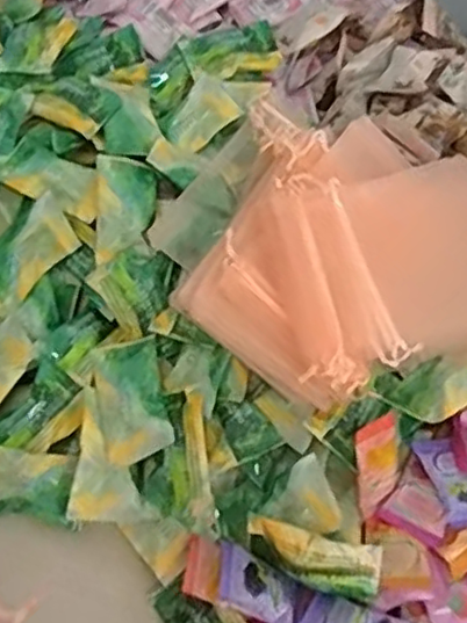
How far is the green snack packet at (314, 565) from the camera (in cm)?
37.7
